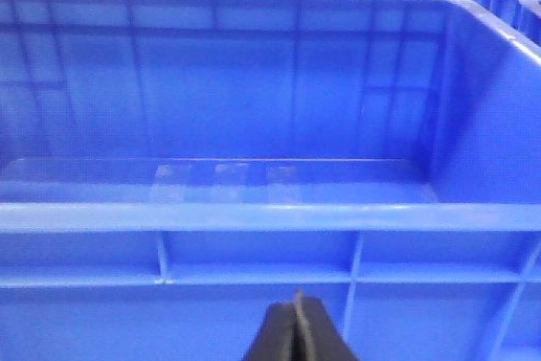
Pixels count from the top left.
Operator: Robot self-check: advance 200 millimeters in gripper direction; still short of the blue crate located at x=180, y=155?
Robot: yep
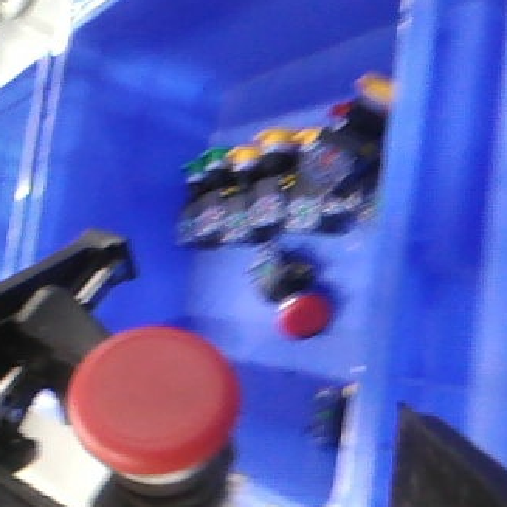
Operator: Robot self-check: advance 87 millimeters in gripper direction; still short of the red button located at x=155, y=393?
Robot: nope
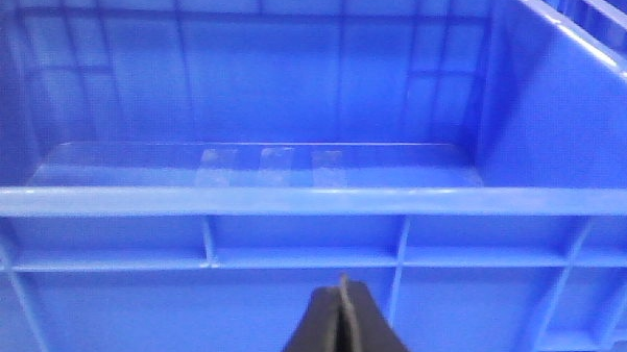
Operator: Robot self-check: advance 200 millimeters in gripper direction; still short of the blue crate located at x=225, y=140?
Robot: yep
